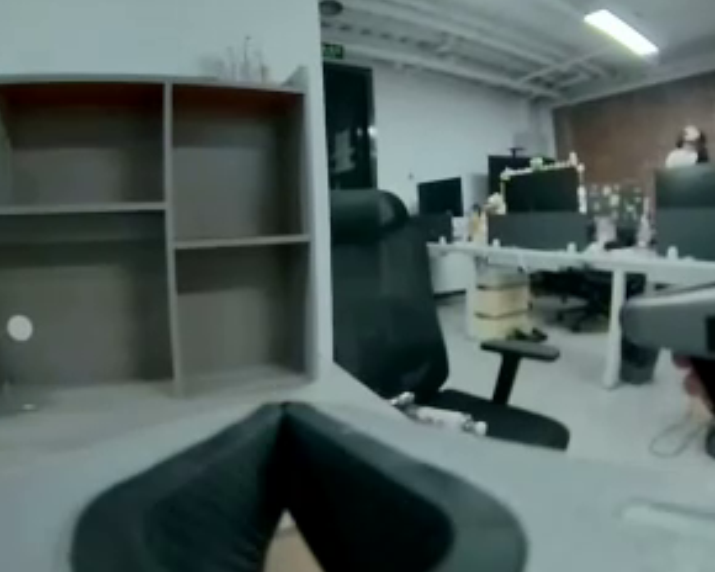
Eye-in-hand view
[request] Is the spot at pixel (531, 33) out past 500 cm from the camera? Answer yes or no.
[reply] No
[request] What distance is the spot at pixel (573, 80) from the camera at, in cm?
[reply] 425 cm
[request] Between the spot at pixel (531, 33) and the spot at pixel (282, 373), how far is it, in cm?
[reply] 406 cm
